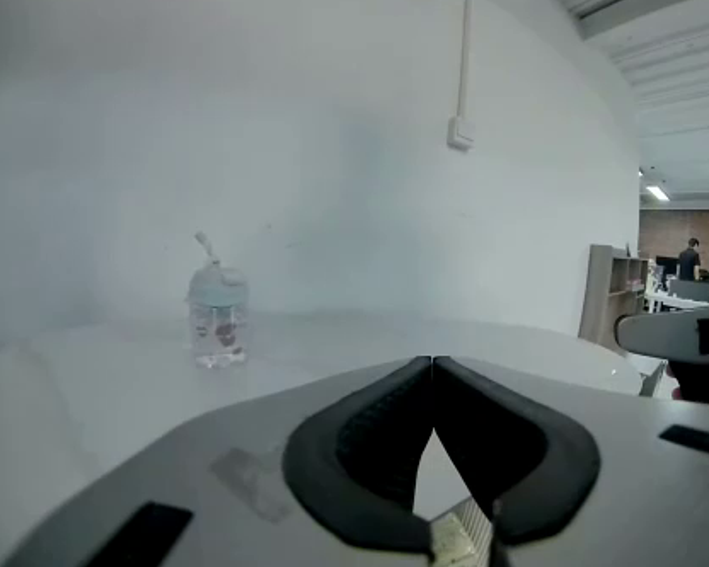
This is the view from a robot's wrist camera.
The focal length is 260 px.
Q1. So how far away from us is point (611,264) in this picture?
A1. 89 centimeters

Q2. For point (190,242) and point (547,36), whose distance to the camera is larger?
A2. point (547,36)

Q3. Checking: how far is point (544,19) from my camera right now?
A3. 60 centimeters

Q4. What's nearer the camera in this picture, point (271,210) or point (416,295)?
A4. point (271,210)

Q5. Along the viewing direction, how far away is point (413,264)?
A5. 69 centimeters

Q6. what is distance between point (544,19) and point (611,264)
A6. 134 centimeters

